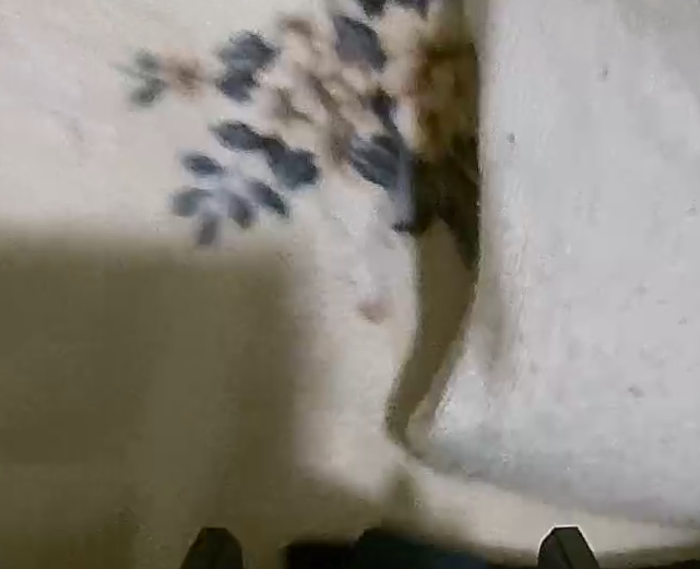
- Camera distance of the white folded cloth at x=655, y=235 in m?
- 0.182 meters
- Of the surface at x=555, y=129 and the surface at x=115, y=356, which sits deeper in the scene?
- The surface at x=555, y=129
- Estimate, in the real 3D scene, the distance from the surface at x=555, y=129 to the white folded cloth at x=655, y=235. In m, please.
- 0.043 meters
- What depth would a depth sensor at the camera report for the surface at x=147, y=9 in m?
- 0.171 meters
